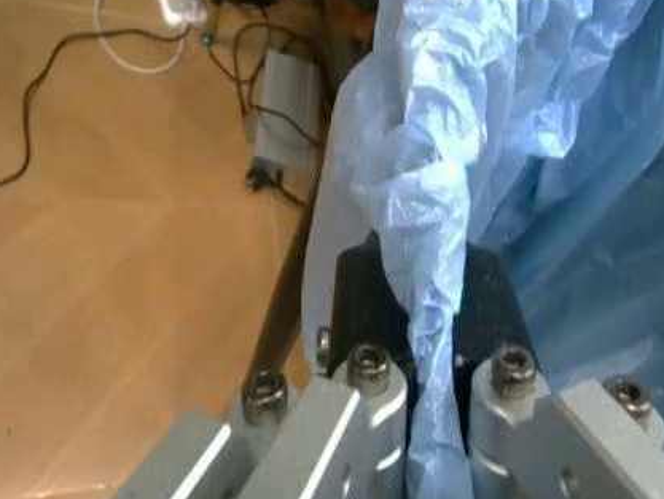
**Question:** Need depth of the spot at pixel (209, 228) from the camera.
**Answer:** Approximately 105cm

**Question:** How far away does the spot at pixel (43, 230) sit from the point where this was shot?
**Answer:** Approximately 95cm

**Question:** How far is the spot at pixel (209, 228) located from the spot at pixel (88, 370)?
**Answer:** Approximately 29cm

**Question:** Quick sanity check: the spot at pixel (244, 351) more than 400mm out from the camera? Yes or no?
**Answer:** Yes

